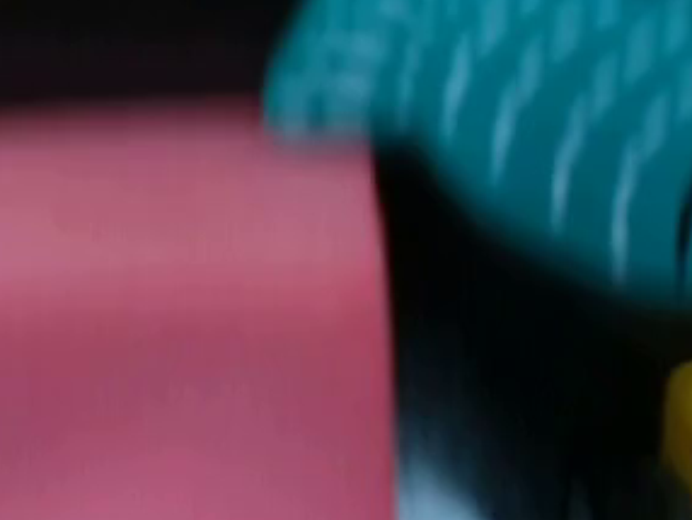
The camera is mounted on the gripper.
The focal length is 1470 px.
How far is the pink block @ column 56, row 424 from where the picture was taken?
Somewhere near 8.1 cm.
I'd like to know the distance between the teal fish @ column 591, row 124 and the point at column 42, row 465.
About 4.3 cm, straight-line.
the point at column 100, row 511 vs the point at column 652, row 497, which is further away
The point at column 652, row 497 is the more distant one.
